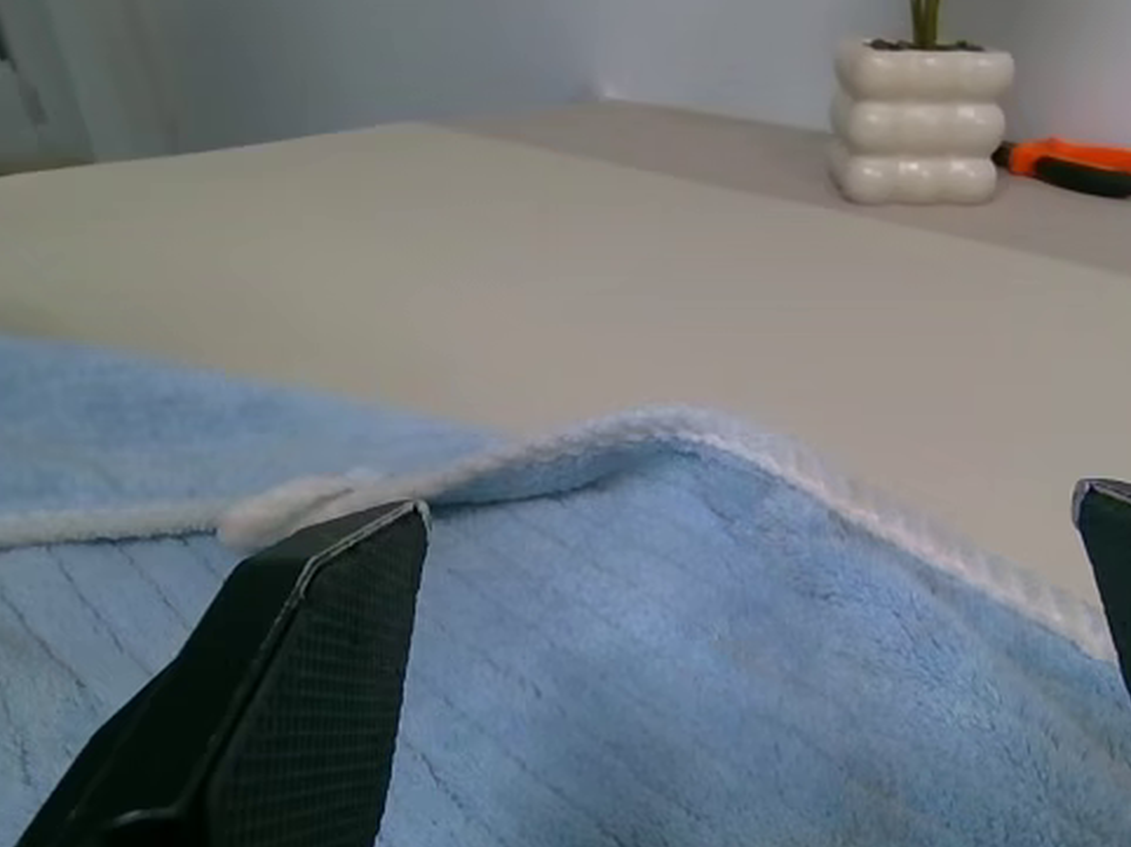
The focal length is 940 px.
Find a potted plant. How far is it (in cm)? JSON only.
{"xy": [918, 118], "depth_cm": 52.3}
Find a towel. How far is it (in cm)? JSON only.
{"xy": [761, 759], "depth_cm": 15.4}
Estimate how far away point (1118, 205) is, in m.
0.539
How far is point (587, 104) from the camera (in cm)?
83.1
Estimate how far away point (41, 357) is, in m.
0.286
